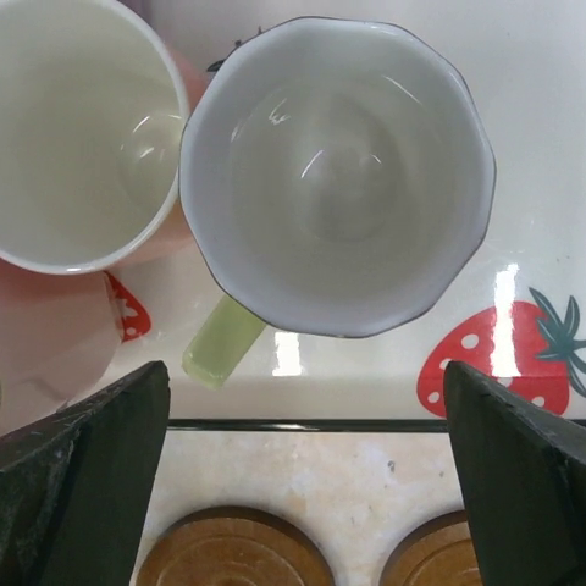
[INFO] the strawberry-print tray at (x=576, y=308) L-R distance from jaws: right by 125 mm
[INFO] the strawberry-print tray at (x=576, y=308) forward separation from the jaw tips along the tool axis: 75 mm
